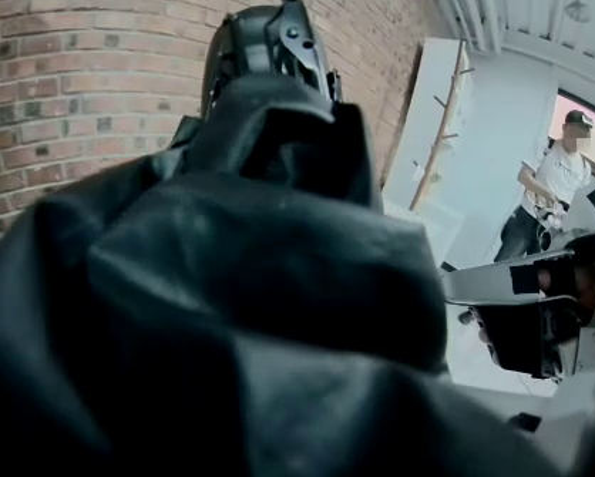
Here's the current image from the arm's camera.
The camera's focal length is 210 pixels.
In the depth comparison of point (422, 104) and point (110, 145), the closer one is point (110, 145).
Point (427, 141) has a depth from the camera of 1.3 m.
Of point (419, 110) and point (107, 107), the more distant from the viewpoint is point (419, 110).
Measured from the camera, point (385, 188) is 1.6 m away.
